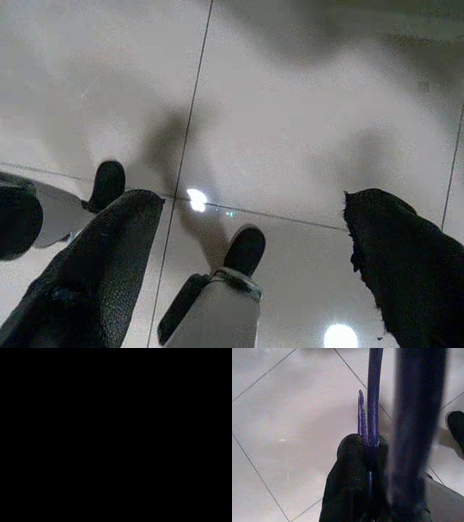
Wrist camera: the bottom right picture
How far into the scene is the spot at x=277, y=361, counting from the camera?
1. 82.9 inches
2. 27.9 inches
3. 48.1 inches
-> 2.
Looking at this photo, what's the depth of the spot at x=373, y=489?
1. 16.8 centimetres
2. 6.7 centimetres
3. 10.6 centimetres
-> 2.
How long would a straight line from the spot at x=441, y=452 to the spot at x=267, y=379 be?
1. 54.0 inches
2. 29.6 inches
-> 2.
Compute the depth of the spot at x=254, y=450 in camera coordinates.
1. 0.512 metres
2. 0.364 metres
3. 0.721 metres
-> 3.
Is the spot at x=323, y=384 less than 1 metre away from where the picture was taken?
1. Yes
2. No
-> 1.
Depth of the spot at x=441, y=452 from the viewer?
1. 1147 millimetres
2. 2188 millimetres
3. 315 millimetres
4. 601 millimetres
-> 4.
